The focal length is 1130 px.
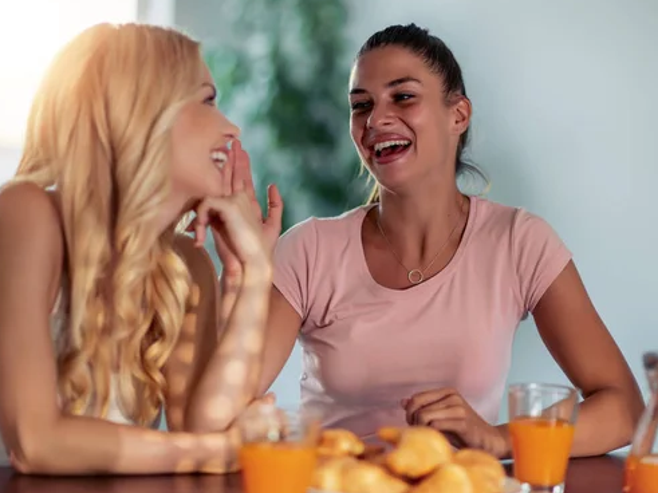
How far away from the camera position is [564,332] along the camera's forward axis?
1982 millimetres

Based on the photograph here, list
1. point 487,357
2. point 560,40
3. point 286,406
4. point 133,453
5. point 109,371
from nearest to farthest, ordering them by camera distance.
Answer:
1. point 286,406
2. point 133,453
3. point 109,371
4. point 487,357
5. point 560,40

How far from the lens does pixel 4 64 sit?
3.52m

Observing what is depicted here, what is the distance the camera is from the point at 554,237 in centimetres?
207

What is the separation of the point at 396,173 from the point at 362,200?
1584 mm

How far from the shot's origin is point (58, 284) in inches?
58.6

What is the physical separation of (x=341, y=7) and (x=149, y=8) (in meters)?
0.63

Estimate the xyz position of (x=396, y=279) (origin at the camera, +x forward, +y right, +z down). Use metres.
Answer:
(2.11, 0.13, 0.06)

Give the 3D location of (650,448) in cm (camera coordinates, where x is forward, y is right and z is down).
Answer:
(124, 35, 22)

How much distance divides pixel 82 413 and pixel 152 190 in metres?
0.32

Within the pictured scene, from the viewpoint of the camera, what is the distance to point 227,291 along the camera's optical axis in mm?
1814

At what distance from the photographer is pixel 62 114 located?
5.09 feet

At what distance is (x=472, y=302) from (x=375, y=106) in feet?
1.36

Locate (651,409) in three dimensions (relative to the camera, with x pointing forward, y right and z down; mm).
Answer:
(1232, 352, 178)

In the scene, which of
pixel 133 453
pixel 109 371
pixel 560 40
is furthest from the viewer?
pixel 560 40

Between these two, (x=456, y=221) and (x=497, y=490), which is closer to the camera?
(x=497, y=490)

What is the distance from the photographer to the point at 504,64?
12.1 ft

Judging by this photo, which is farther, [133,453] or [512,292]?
[512,292]

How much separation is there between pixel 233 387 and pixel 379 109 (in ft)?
2.46

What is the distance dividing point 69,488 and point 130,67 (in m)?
0.62

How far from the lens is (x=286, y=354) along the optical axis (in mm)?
2079

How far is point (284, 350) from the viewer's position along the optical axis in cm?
208

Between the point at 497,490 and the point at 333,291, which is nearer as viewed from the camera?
the point at 497,490
